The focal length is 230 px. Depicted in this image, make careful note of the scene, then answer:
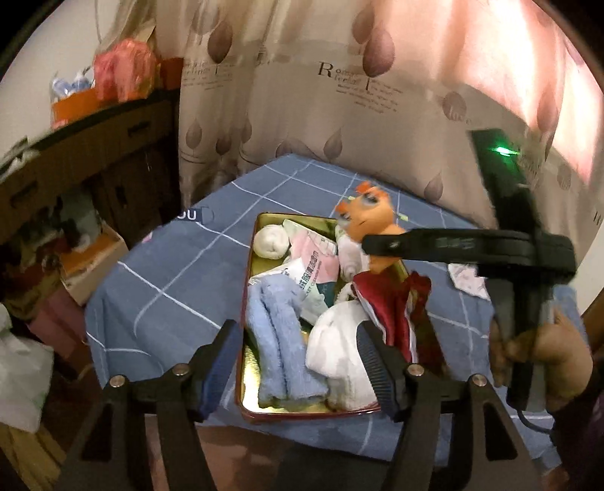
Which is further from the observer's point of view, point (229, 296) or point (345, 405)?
point (229, 296)

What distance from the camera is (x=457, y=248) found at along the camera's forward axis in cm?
11.3

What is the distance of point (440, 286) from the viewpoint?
31.4 cm

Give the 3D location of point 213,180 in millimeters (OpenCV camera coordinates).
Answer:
(-304, -287, 763)

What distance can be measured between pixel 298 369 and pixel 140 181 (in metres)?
0.843

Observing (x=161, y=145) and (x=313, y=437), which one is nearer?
(x=313, y=437)

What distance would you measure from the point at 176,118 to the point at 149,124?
11.3 centimetres

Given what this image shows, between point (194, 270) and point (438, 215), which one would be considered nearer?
point (194, 270)

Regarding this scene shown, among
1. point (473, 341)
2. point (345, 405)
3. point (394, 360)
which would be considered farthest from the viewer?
point (473, 341)

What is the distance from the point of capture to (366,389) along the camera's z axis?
0.152 meters

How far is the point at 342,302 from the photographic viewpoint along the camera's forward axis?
200mm

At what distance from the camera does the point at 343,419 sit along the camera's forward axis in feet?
0.540

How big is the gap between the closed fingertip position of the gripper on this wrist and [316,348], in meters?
0.042

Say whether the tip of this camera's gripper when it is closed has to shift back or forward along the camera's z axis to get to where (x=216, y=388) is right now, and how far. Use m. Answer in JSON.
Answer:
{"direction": "back", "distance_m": 0.055}

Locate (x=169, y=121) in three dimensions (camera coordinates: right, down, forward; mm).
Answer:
(-454, -488, 618)

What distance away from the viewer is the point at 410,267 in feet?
1.111

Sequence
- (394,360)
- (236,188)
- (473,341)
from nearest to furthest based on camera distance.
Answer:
(394,360) < (473,341) < (236,188)

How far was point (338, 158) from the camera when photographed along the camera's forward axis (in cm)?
58.8

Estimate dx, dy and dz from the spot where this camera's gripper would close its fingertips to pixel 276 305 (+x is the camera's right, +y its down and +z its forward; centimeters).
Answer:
(-1.7, 0.1, 5.1)

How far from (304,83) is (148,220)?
29.71 inches

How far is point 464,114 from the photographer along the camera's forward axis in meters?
0.372

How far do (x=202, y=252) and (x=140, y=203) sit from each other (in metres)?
0.659

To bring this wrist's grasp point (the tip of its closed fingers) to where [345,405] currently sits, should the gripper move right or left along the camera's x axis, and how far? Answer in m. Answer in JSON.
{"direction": "right", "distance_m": 0.037}

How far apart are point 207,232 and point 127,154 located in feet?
1.823

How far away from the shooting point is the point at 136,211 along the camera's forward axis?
71.0 cm

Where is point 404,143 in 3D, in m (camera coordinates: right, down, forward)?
(0.259, -0.285, 0.472)
